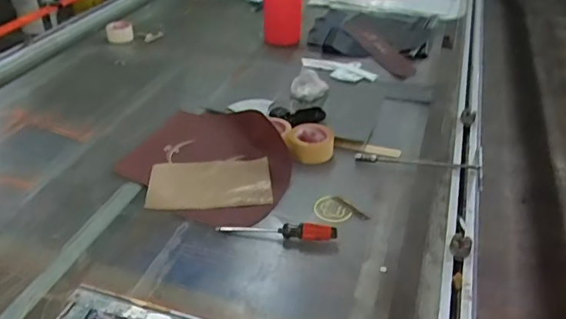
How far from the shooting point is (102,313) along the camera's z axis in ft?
2.698

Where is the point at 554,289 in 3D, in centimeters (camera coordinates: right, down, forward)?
(86.6, 41.4, 162.9)

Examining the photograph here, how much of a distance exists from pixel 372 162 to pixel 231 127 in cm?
33.9

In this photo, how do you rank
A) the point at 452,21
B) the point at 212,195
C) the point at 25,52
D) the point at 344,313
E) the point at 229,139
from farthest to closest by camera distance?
1. the point at 452,21
2. the point at 25,52
3. the point at 229,139
4. the point at 212,195
5. the point at 344,313

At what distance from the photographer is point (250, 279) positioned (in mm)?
901

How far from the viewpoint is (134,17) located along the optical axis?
5.555 feet

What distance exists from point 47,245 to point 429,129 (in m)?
0.975

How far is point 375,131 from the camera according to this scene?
141.2cm

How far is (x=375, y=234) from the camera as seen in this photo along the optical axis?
101.3 centimetres

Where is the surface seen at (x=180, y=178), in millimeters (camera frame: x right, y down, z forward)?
(-224, 42, 1118)

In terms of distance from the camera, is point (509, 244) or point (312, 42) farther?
point (509, 244)

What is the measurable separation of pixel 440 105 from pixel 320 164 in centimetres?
47.9

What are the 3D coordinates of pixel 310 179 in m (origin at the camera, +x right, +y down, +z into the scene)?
(0.060, 0.044, 1.113)

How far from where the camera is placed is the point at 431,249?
961 mm

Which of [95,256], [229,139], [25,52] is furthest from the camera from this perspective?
[25,52]

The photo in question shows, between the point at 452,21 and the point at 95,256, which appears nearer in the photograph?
the point at 95,256

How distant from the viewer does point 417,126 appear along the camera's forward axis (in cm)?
139.7

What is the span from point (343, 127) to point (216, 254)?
614mm

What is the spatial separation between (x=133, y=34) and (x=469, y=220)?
1.222 m

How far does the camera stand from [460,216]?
1.019 meters

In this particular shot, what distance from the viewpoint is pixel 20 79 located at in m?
1.472

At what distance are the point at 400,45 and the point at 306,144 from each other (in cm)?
68.8

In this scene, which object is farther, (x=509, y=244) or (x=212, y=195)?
(x=509, y=244)
